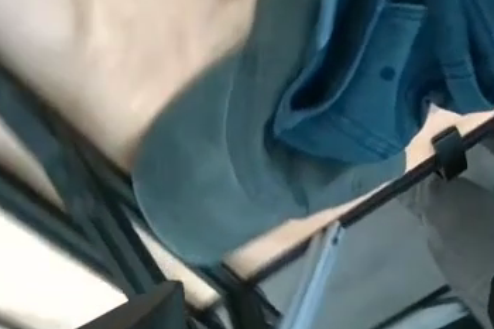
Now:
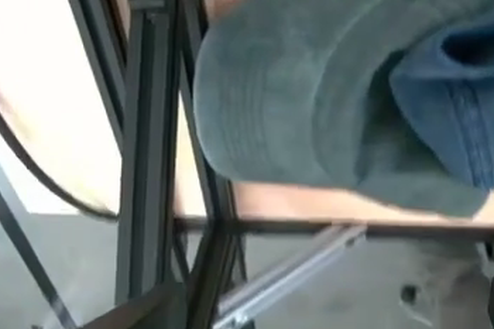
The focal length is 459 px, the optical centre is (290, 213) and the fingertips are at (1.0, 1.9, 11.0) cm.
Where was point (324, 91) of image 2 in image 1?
[238, 169]
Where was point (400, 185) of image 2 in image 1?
[338, 188]
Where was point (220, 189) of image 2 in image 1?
[217, 272]
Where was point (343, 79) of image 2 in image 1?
[246, 155]
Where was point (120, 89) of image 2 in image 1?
[94, 254]
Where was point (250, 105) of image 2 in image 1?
[196, 207]
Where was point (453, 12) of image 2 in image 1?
[285, 74]
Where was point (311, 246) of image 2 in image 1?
[310, 259]
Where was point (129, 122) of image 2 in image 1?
[112, 268]
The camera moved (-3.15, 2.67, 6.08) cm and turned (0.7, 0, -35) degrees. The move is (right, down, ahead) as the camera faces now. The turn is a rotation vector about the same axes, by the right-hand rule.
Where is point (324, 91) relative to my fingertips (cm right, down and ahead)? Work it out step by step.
Same point in image 1: (238, 169)
Lens distortion: small
With the camera's turn undone = (238, 169) rotated by (-0.7, 0, 35) degrees = (271, 152)
Shift in y = 152 - 91 = 61 px
Pixels from centre = 152 - 213 = -61 px
Depth = (focal length · move down - pixels from centre · move ahead) / shift = (459 · 2.67 - (-61) · 6.08) / 61 = (1225.53 - (-370.88)) / 61 = 1596.41 / 61 = 26.2 cm
Right of the camera = (x - centre x) · depth / focal length = (324 - 290) · 26.2 / 459 = 1.9 cm
Down from the camera = (y - centre y) · depth / focal length = (91 - 213) · 26.2 / 459 = -7.0 cm
From the fingertips = (right, down, depth) - fingertips = (1.9, -7.0, 26.2) - (1.0, 1.9, 11.0) = (0.9, -8.9, 15.2) cm
Between the fingers? no
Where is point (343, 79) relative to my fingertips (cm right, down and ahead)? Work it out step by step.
Same point in image 1: (246, 155)
Lens distortion: small
With the camera's turn undone = (246, 155) rotated by (-0.7, 0, 35) degrees = (286, 146)
Shift in y = 146 - 79 = 67 px
Pixels from centre = 146 - 213 = -67 px
Depth = (focal length · move down - pixels from centre · move ahead) / shift = (459 · 2.67 - (-67) · 6.08) / 67 = (1225.53 - (-407.36)) / 67 = 1632.89 / 67 = 24.4 cm
Right of the camera = (x - centre x) · depth / focal length = (343 - 290) · 24.4 / 459 = 2.8 cm
Down from the camera = (y - centre y) · depth / focal length = (79 - 213) · 24.4 / 459 = -7.1 cm
From the fingertips = (right, down, depth) - fingertips = (2.8, -7.1, 24.4) - (1.0, 1.9, 11.0) = (1.8, -9.0, 13.4) cm
Between the fingers? no
